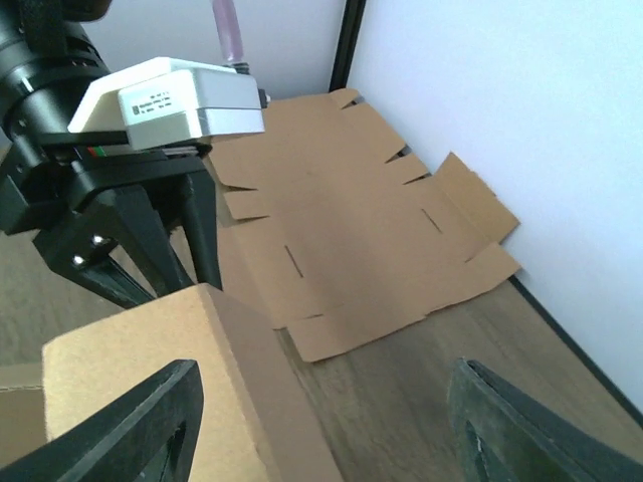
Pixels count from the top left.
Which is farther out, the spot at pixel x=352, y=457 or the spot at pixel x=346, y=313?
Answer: spot at pixel x=346, y=313
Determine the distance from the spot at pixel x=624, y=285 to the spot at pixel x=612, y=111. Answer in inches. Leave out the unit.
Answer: 8.6
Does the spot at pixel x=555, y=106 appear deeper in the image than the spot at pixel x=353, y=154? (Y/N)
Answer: N.
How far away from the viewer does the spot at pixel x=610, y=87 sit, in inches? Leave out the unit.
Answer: 17.7
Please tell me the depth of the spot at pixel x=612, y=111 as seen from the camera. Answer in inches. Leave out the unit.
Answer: 18.0
